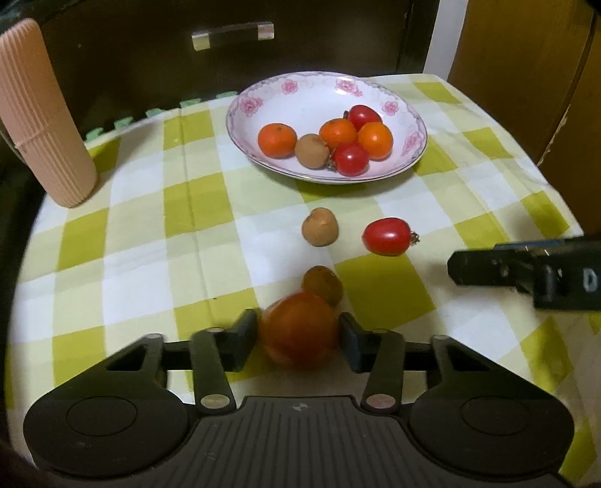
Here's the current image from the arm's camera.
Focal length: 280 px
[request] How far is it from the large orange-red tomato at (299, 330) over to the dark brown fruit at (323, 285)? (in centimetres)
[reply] 4.2
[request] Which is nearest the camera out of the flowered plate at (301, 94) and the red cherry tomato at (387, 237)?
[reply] red cherry tomato
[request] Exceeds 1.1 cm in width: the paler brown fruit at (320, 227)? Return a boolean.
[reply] True
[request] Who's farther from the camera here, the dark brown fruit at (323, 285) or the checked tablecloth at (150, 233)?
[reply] checked tablecloth
